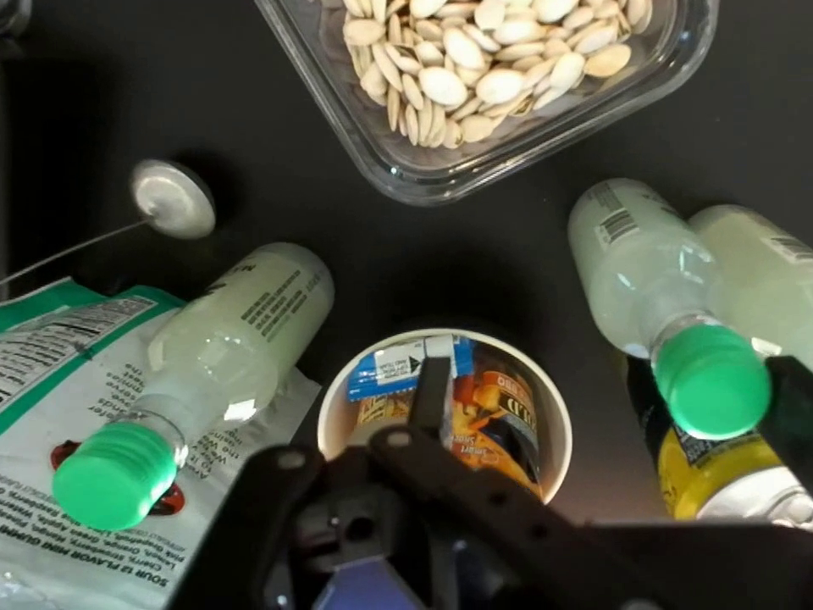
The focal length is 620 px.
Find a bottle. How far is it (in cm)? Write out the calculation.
Location: (228, 346)
Opposite edges: (151, 341), (230, 427)
Span in the image = sqrt((230 - 151)^2 + (427 - 341)^2) = 117 px
Real span: about 4.2 cm
Distance = focal length * real span / span in the image = 620 * 4.2 / 117 = 22.3 cm
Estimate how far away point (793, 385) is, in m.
0.144
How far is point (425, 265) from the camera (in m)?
0.323
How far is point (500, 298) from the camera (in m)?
0.329
